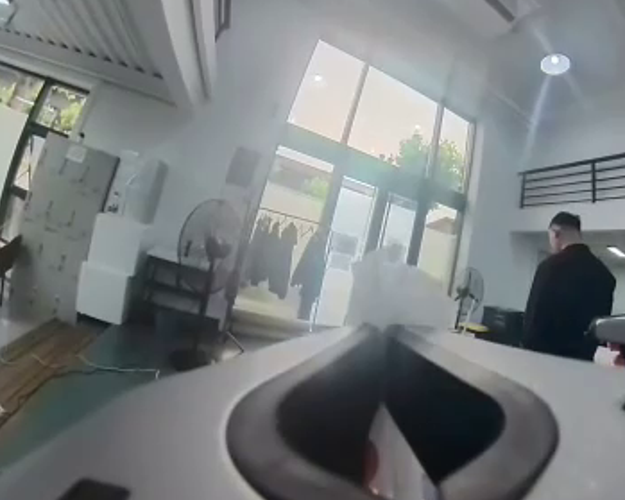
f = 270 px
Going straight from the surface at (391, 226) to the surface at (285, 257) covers 185 cm.
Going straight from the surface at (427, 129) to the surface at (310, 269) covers 324 cm.
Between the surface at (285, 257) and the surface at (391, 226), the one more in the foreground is the surface at (285, 257).
